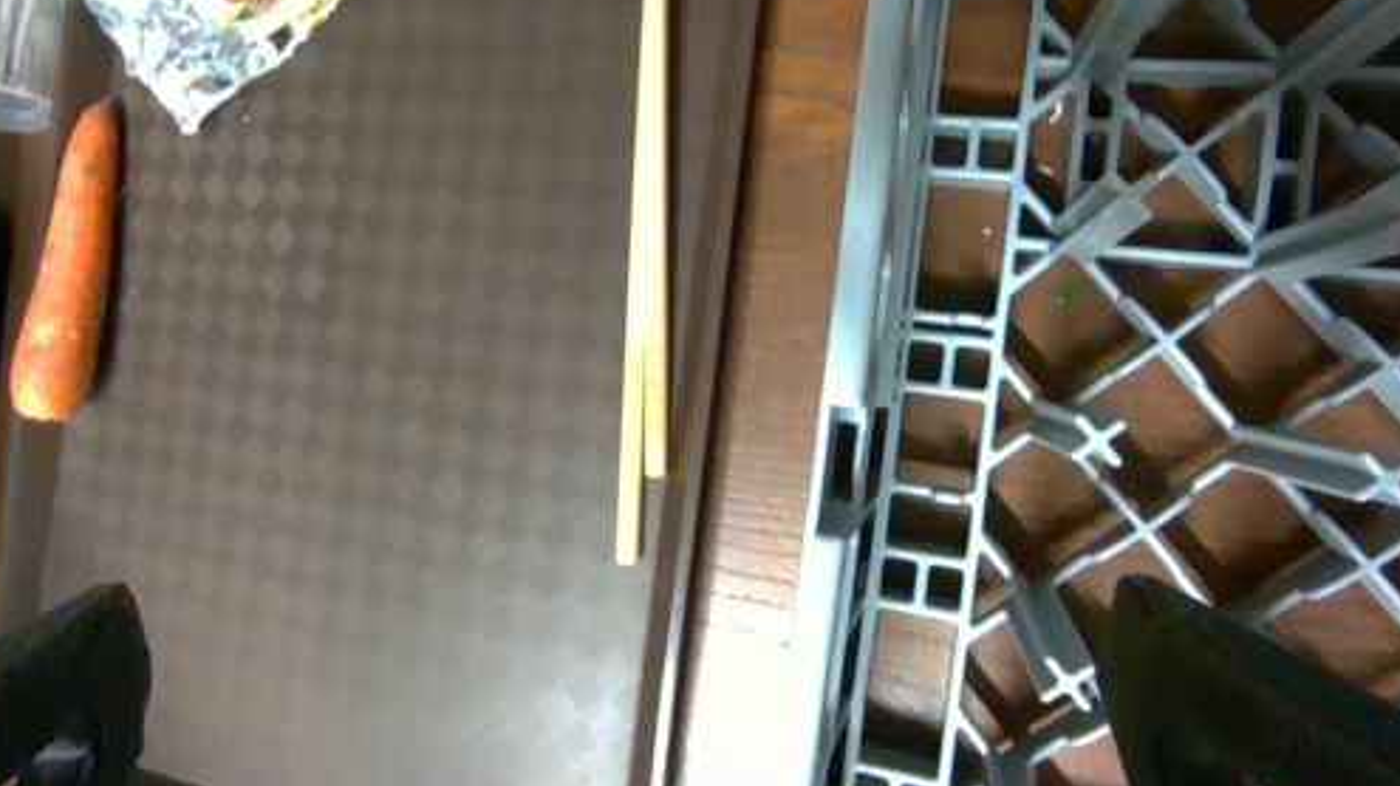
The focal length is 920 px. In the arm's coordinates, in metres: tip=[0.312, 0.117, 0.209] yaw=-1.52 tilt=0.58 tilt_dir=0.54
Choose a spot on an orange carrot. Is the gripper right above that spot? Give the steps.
Orange carrot: pixel (60, 332)
Where the gripper would land: (791, 517)
Gap right in the picture ≈ -0.304 m
Gap up in the picture ≈ 0.051 m
Picture right, in the arm's axes = (cos(yaw), sin(yaw)) = (cos(-1.52), sin(-1.52)) = (0.051, -0.999)
Picture up, in the arm's axes = (-sin(yaw), cos(yaw)) = (0.999, 0.051)
Move = gap right × picture right + gap up × picture up = -0.304 × (0.051, -0.999) + 0.051 × (0.999, 0.051) = (0.035, 0.306) m
Goal = tip + move = (0.312, 0.117) + (0.035, 0.306) = (0.347, 0.423) m
Length of the move = √(0.035² + 0.306²) = 0.308 m
Lined up (within 0.02 m)? 0.308 ≥ 0.02, so no
